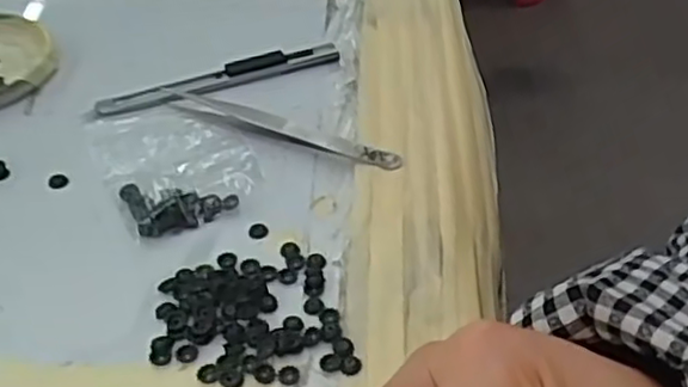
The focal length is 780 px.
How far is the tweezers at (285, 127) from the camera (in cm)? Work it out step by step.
Opposite edges: (174, 98), (401, 165)
Real size parallel to the image plane ≈ 11.5 cm
Size in the image = √((401 − 174)² + (165 − 98)²) = 237 px
Depth = focal length × real size ÷ size in the image = 780 × 11.5 ÷ 237 = 37.8 cm
